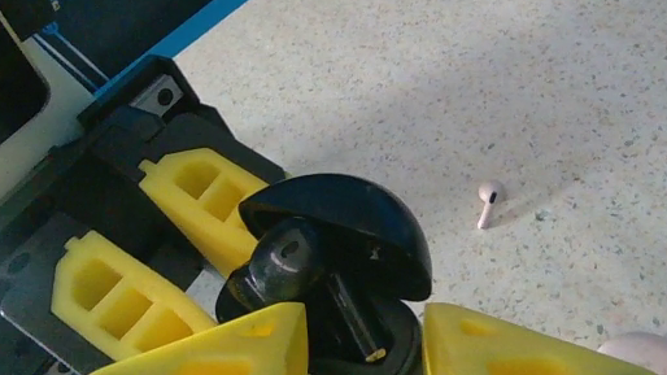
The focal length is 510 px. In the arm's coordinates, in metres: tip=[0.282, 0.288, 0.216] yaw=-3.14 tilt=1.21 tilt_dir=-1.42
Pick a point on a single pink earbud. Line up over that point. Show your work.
Single pink earbud: pixel (487, 201)
Spot straight below the gripper: (371, 335)
Offset right in the image ≈ 0.007 m
Offset up in the image ≈ 0.144 m
Image right, in the arm's axes = (cos(yaw), sin(yaw)) = (cos(-3.14), sin(-3.14)) = (-1.000, -0.002)
Image up, in the arm's axes = (-sin(yaw), cos(yaw)) = (0.002, -1.000)
Move = offset right × image right + offset up × image up = 0.007 × (-1.000, -0.002) + 0.144 × (0.002, -1.000) = (-0.007, -0.144) m
Goal = tip + move = (0.282, 0.288) + (-0.007, -0.144) = (0.275, 0.144) m
Length of the move = √((-0.007)² + (-0.144)²) = 0.144 m
Lined up before the move (within 0.02 m)? 0.144 ≥ 0.02, so no
